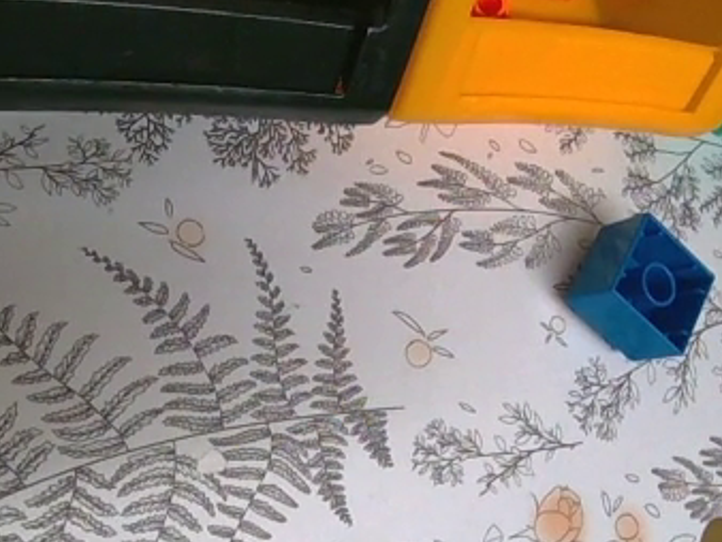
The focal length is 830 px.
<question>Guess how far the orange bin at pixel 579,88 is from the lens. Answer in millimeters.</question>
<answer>Depth: 238 millimeters.</answer>
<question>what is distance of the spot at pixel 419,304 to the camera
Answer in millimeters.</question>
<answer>Its depth is about 243 millimeters.</answer>
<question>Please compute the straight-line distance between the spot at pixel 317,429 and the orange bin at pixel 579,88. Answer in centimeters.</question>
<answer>About 12 centimeters, straight-line.</answer>
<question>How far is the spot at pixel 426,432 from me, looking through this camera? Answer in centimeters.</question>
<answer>24 centimeters from the camera.</answer>
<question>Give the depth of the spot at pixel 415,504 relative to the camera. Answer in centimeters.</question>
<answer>It's 23 centimeters away.</answer>
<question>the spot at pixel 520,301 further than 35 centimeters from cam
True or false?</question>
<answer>false</answer>
